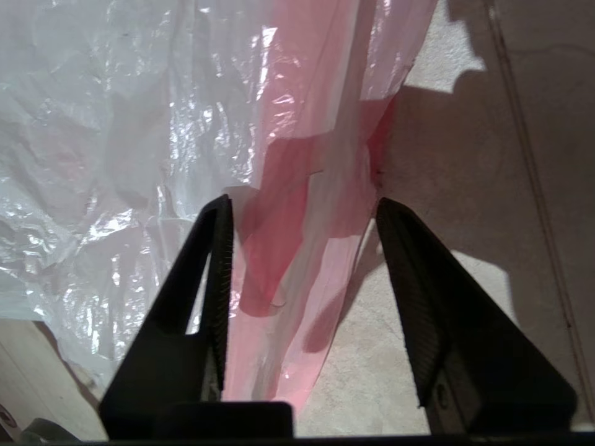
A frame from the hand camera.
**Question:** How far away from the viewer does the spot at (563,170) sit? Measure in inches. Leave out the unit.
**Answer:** 4.8

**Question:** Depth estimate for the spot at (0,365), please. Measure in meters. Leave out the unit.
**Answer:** 0.502

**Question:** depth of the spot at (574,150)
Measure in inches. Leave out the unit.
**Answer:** 4.7

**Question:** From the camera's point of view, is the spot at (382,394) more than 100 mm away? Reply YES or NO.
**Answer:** YES.

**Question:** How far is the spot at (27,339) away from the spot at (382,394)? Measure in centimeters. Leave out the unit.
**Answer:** 38.4

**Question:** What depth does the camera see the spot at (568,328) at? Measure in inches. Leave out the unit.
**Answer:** 5.5

